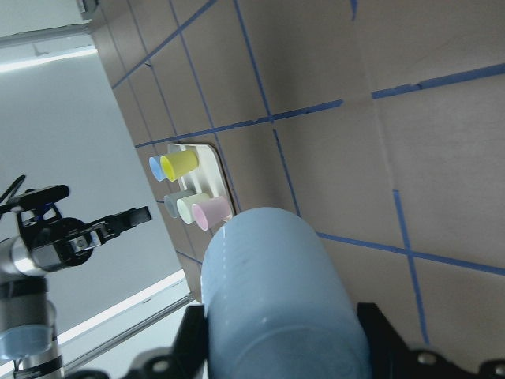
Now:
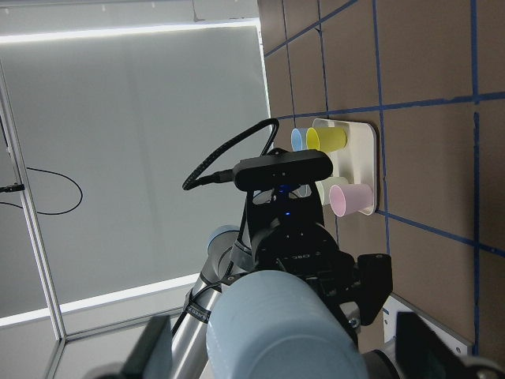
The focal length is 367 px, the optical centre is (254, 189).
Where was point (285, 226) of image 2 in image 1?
moved
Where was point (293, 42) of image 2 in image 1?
[132, 75]
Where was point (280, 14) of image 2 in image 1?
[114, 49]
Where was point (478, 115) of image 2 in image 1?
[276, 132]
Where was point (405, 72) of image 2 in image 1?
[222, 99]
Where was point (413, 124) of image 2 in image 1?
[238, 142]
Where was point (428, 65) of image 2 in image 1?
[235, 94]
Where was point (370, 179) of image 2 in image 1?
[223, 192]
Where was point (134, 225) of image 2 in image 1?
hidden
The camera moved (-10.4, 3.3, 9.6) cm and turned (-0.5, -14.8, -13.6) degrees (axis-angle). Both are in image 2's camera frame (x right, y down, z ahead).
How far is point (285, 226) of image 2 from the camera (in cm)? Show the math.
Same point in image 1: it moved, so can't triangulate
Estimated depth ~ 30.5 cm
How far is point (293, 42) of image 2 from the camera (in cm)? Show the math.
Same point in image 1: (132, 75)
Lens distortion: small
Corrected for the turn = (132, 75) rotated by (0.5, 14.8, 13.6) degrees = (259, 63)
Disparity in x = 259 - 293 = -34 px
Pixels from centre = 259 - 254 = 5 px
Depth = (focal length * move right - pixels from centre * move ahead) / disparity = (367 * (-10.4) - 5 * 9.6) / (-34) = (-3816.8 - 48) / (-34) = -3864.8 / (-34) = 113.7 cm
